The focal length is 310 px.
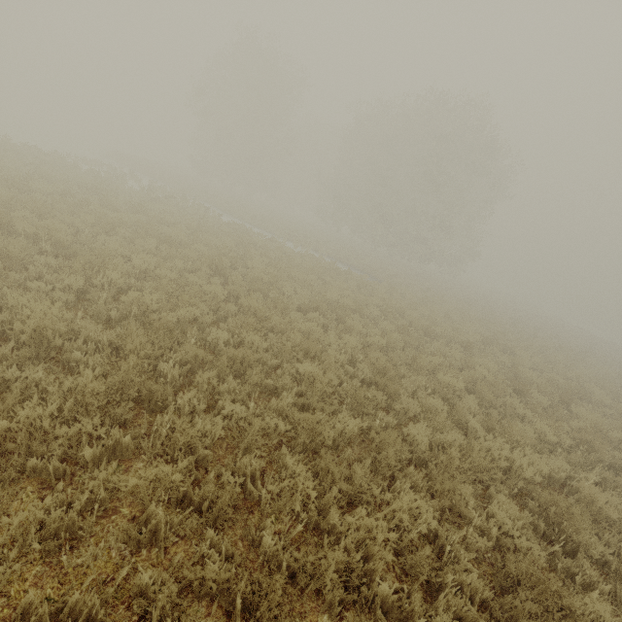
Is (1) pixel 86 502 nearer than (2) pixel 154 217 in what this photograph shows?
Yes

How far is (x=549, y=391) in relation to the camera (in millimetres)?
10727

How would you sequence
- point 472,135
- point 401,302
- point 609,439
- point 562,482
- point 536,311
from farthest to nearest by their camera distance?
point 536,311 > point 472,135 > point 401,302 > point 609,439 > point 562,482

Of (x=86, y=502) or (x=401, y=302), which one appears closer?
(x=86, y=502)

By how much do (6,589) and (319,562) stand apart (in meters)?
2.48

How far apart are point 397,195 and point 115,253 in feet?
97.4

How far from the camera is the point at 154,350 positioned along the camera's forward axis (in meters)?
5.28

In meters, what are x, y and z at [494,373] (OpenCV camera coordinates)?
(6.23, 2.13, 10.57)

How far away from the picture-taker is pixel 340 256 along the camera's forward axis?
25.8 metres

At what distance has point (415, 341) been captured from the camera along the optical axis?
1036 centimetres

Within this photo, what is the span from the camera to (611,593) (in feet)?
13.8

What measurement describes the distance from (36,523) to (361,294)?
12800 millimetres

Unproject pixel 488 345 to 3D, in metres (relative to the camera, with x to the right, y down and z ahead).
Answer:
(8.52, 1.66, 14.94)

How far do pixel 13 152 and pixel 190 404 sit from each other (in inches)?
690

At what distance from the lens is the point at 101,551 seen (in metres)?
2.75

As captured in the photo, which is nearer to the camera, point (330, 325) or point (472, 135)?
point (330, 325)

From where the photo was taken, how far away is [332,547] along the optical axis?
3.17 metres

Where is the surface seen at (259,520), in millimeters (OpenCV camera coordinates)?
(-584, 2396, 3559)

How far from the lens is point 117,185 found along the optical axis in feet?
57.0

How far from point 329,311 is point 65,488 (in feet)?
26.3

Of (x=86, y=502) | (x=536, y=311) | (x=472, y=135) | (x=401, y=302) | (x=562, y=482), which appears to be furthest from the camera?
(x=536, y=311)
